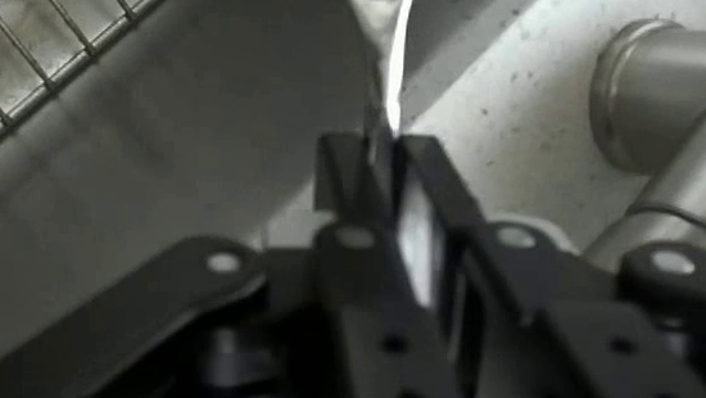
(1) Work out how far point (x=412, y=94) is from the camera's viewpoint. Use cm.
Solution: 30.1 centimeters
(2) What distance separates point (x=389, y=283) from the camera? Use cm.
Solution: 12.0 centimeters
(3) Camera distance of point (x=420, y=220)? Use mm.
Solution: 153 millimeters
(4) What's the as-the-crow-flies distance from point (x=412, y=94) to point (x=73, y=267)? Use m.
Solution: 0.135 meters
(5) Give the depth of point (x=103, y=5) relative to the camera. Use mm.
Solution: 451 millimeters
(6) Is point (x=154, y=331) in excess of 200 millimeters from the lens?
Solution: no
